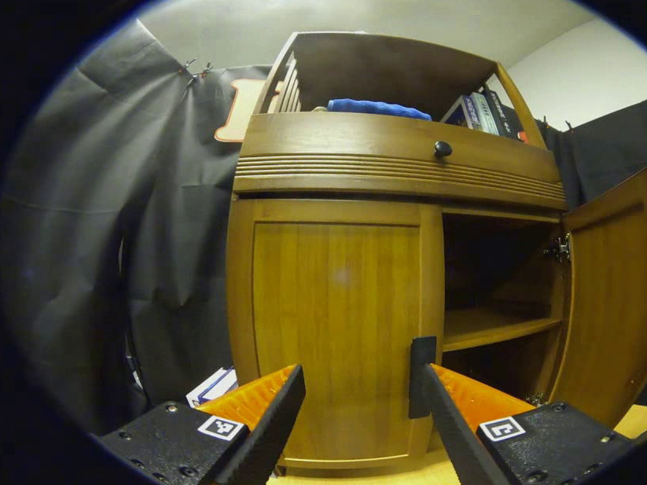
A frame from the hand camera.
- Distance from camera: which is greater, pixel (152,207) or pixel (208,387)?
- The farther one is pixel (152,207).
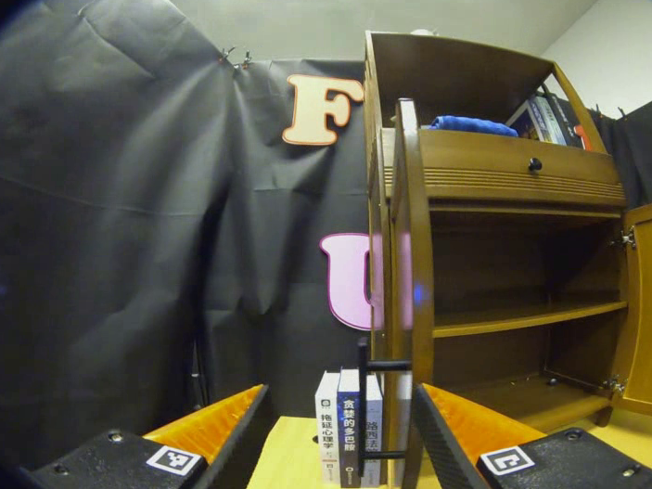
- Distance from camera: which is greater, pixel (508,356) or pixel (504,212)?
- The farther one is pixel (508,356).
